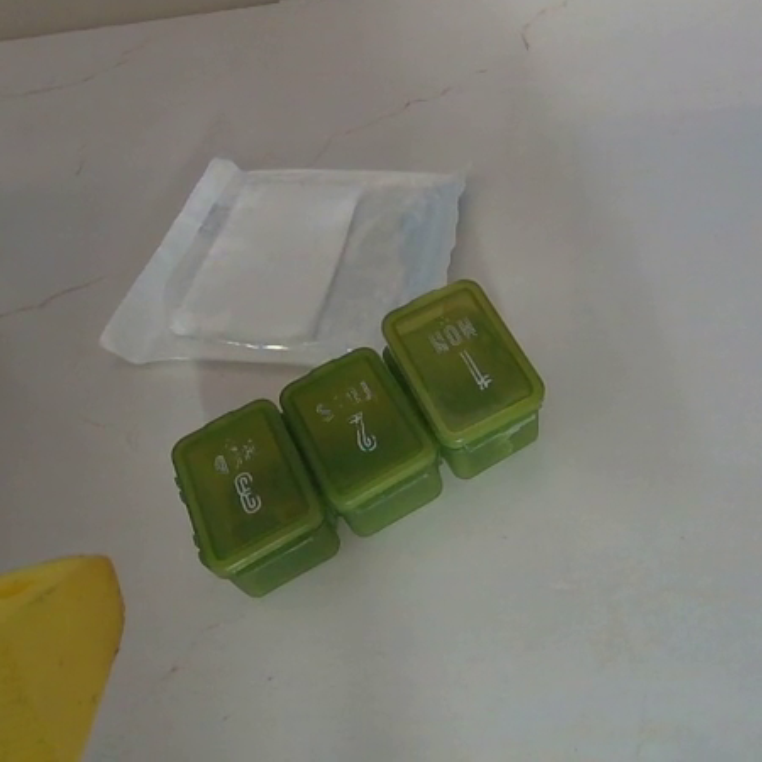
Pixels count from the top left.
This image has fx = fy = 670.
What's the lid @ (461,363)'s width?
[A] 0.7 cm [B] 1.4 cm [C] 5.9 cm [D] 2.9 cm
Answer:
D
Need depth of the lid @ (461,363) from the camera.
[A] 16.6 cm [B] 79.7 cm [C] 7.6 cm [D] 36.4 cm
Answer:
A
